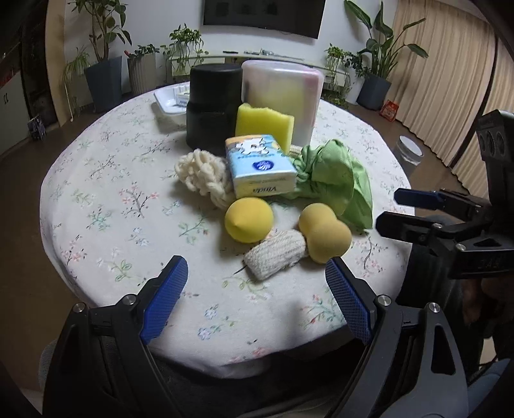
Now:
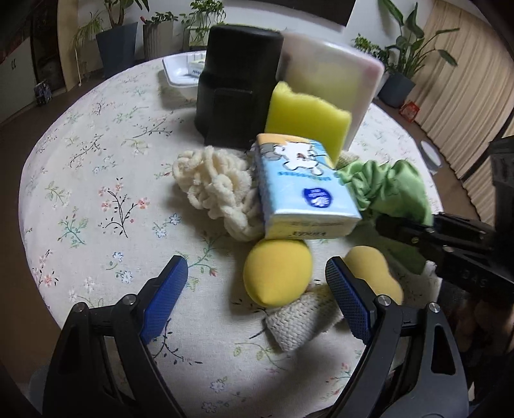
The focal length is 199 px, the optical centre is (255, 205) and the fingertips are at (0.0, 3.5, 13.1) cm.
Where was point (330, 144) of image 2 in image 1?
[280, 139]
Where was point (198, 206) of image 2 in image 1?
[193, 189]
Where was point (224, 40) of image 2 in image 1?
[201, 78]
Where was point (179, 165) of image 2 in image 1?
[179, 164]
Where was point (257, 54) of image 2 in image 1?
[225, 84]
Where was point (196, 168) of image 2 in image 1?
[190, 164]
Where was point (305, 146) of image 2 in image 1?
[257, 140]
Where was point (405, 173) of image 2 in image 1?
[328, 145]
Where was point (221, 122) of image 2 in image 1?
[205, 137]
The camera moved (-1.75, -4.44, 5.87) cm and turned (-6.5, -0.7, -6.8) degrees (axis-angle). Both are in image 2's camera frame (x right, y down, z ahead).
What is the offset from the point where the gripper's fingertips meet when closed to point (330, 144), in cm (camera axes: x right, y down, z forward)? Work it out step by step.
Match in image 1: (280, 139)
Lens distortion: too large to triangulate
Estimated depth ≈ 15.0 cm
Right of the camera ≈ 6.2 cm
Down from the camera ≈ -5.0 cm
From the fingertips = (right, down, depth) − fingertips = (6.2, -5.0, 15.0) − (0.0, 3.5, 13.1) = (6.2, -8.5, 1.9) cm
Would the fingertips close on that exact spot? no
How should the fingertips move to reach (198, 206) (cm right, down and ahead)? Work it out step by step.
Match in image 1: (193, 189)
Lens distortion: small
Corrected for the turn = (193, 189) rotated by (6.5, 0.7, 6.8) degrees = (198, 159)
Shift in y = 159 − 206 = -47 px
Pixels from centre = 159 − 205 = -46 px
Depth = (focal length × move down − pixels from centre × move ahead) ÷ shift = (199 × (-4.44) − (-46) × 5.87) ÷ (-47) = (-883.56 − (-270.02)) ÷ (-47) = -613.54 ÷ (-47) = 13.1 cm
Right of the camera ≈ -3.9 cm
Down from the camera ≈ 0.1 cm
From the fingertips = (right, down, depth) − fingertips = (-3.9, 0.1, 13.1) − (0.0, 3.5, 13.1) = (-3.9, -3.4, 0.0) cm
Would the fingertips close on that exact spot? no
